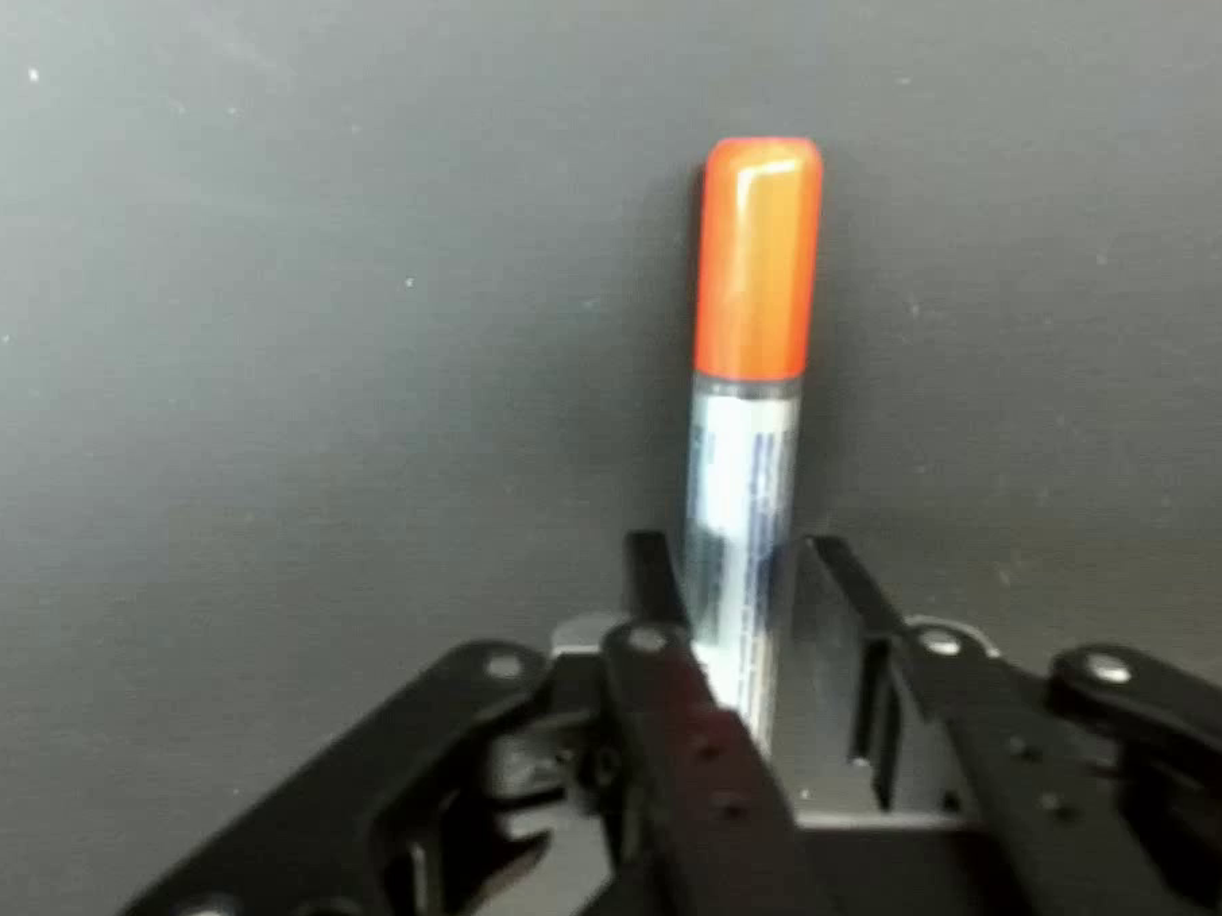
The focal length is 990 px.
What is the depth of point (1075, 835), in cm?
8.5
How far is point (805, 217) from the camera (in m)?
0.15
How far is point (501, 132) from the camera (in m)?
0.16
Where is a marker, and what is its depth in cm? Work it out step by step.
Pixel: (754, 323)
Edge pixels: (690, 438), (796, 444)
Span in pixels = √((796 - 690)² + (444 - 438)²) = 106 px
Real span ≈ 1.8 cm
Distance from the camera = focal length · real span / span in pixels = 990 · 1.8 / 106 = 16.8 cm
